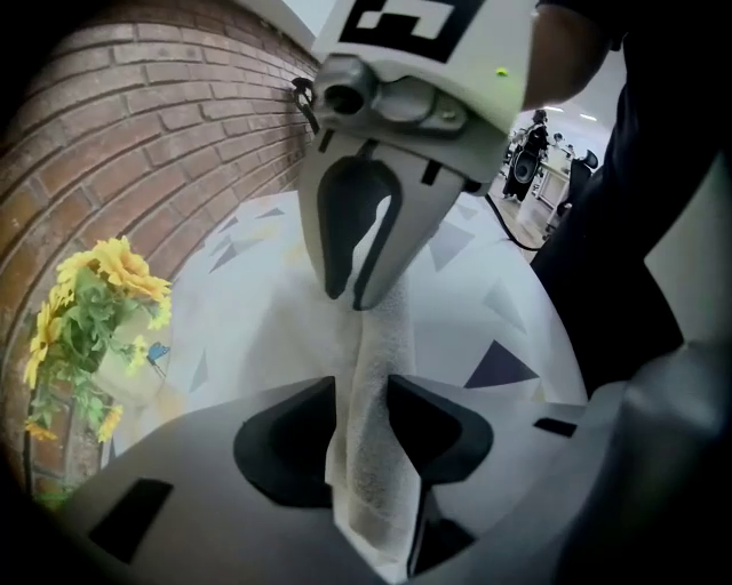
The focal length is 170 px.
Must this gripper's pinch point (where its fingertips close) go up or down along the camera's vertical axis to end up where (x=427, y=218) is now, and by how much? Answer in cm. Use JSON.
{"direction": "up", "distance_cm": 9.0}

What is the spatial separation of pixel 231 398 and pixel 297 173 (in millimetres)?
923

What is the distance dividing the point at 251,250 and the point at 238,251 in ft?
0.10

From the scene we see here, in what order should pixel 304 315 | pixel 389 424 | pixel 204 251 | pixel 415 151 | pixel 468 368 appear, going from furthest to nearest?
pixel 204 251 → pixel 304 315 → pixel 468 368 → pixel 389 424 → pixel 415 151

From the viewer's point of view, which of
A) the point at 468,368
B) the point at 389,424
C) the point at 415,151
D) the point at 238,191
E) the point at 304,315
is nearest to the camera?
the point at 415,151

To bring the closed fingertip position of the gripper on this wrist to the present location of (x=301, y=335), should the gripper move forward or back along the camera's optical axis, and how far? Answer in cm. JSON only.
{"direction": "forward", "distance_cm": 4.6}

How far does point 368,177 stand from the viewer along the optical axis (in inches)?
4.36

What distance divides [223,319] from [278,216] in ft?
0.79

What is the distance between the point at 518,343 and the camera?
131mm

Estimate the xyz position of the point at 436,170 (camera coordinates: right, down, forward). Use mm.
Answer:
(37, -61, 70)

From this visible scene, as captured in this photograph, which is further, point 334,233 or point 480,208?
point 480,208

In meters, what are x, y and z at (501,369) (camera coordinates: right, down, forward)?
(0.123, 0.067, 0.120)

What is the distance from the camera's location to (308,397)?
71 millimetres

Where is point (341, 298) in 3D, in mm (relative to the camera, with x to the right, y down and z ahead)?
(-22, 6, 180)

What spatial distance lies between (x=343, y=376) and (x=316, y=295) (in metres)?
0.09

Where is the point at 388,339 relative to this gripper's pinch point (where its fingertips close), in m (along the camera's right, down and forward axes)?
(0.011, -0.020, 0.008)

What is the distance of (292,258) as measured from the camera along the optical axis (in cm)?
22.8

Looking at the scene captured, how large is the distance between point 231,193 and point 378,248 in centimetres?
50.8

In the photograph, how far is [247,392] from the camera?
0.403ft

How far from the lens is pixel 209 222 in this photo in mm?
307

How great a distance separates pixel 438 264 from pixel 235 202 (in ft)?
1.72

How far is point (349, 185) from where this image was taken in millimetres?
108

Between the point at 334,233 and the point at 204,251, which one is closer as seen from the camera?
the point at 334,233

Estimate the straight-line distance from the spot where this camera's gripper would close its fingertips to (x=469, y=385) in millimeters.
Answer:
83

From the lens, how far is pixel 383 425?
0.09 metres

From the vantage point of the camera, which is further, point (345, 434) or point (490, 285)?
point (490, 285)

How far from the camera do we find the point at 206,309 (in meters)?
0.18
